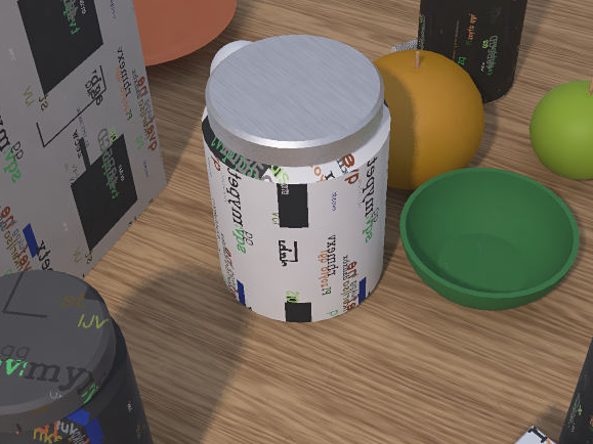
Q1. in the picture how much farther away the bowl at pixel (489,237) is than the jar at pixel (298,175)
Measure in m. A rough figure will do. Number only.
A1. 0.11

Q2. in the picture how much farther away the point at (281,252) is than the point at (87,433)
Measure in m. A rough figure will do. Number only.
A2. 0.12

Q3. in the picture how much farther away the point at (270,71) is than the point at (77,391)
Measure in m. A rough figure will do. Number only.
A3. 0.12

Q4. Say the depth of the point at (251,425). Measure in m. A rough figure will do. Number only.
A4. 0.45

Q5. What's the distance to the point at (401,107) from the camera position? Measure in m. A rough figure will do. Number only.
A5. 0.50

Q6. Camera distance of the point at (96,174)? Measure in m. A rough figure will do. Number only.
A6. 0.49

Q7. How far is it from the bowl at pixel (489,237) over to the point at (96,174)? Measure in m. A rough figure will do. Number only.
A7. 0.22

